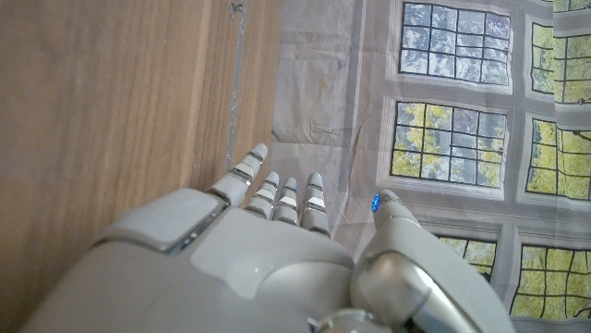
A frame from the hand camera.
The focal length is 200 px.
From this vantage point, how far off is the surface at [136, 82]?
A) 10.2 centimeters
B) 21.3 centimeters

A

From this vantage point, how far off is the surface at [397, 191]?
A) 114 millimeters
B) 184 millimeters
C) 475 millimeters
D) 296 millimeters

C

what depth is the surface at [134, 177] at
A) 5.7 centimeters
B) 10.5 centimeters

B

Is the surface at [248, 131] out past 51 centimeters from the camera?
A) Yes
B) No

B

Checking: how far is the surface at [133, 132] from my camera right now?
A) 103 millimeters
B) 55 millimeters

A

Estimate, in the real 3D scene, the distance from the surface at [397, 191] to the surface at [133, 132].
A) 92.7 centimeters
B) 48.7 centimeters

B

